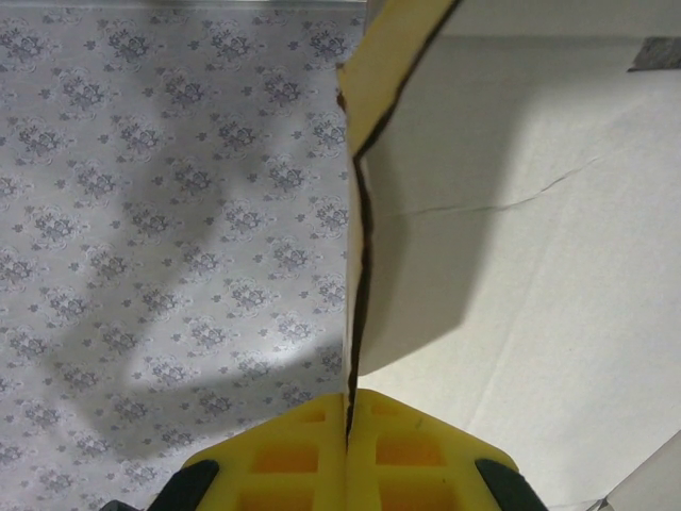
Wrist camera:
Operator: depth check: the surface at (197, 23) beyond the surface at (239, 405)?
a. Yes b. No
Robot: b
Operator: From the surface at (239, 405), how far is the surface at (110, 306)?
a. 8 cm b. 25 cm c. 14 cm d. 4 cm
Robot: b
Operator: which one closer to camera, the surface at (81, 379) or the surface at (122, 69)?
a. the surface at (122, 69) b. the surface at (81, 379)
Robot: a
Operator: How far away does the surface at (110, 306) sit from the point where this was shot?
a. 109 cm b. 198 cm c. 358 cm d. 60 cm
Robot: d
